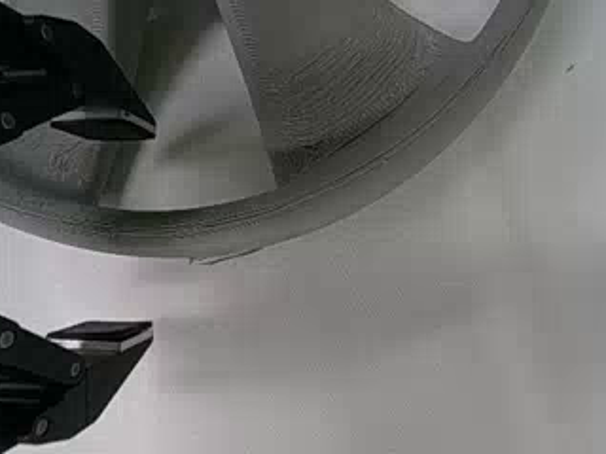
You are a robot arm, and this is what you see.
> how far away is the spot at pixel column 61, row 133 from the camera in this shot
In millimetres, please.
Maybe 171 mm.
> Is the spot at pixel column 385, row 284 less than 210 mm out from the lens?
Yes.
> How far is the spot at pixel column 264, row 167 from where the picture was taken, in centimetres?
It's 17.6 cm away.
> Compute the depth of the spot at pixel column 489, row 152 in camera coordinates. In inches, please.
6.5 in from the camera.
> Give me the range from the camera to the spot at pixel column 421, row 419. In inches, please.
6.3 in or so.
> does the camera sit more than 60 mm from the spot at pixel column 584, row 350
Yes.
